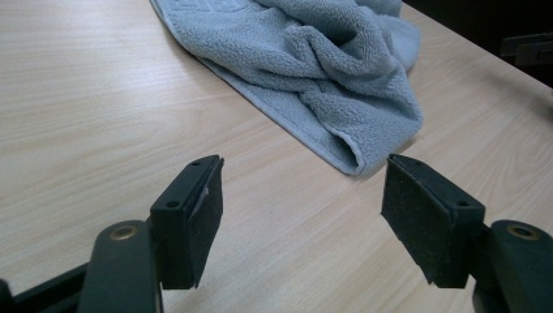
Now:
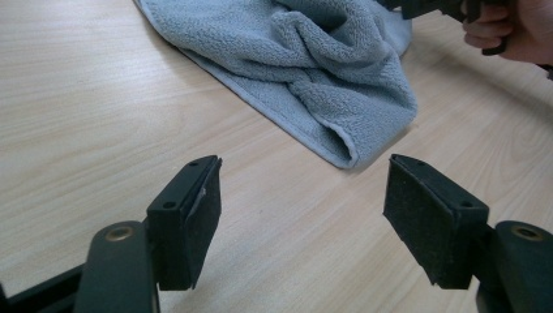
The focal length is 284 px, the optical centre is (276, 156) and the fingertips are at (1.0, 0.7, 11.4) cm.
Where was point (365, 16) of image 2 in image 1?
[374, 32]
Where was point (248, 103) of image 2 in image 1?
[261, 110]
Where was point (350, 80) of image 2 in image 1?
[358, 91]
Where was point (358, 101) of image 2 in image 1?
[365, 111]
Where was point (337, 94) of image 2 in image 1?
[346, 104]
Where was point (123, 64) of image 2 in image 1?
[145, 70]
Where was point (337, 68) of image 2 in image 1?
[346, 80]
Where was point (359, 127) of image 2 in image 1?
[366, 135]
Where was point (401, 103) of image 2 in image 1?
[406, 115]
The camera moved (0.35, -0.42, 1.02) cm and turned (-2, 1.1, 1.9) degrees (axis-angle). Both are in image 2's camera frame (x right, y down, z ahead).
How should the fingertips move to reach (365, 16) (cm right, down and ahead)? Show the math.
Same point in image 1: (374, 32)
Lens distortion: small
Corrected for the turn = (374, 32) rotated by (2, -1.1, -1.9) degrees = (365, 18)
Disparity in y = 18 - 16 = 2 px, too small to triangulate
Estimated depth ≈ 22.4 cm
Right of the camera ≈ 7.1 cm
Down from the camera ≈ -11.2 cm
Offset = (right, down, depth) - fingertips = (7.1, -11.2, 22.4) - (1.0, 0.7, 11.4) = (6.1, -11.9, 11.0) cm
Between the fingers? no
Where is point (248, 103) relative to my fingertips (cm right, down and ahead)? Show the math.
Same point in image 1: (261, 110)
Lens distortion: small
Corrected for the turn = (261, 110) rotated by (2, -1.1, -1.9) degrees = (254, 100)
Disparity in x = 254 - 248 = 6 px, too small to triangulate
Estimated depth ≈ 21.9 cm
Right of the camera = (x - centre x) · depth / focal length = (248 - 276) · 21.9 / 284 = -2.2 cm
Down from the camera = (y - centre y) · depth / focal length = (103 - 156) · 21.9 / 284 = -4.1 cm
Offset = (right, down, depth) - fingertips = (-2.2, -4.1, 21.9) - (1.0, 0.7, 11.4) = (-3.2, -4.8, 10.5) cm
Between the fingers? no
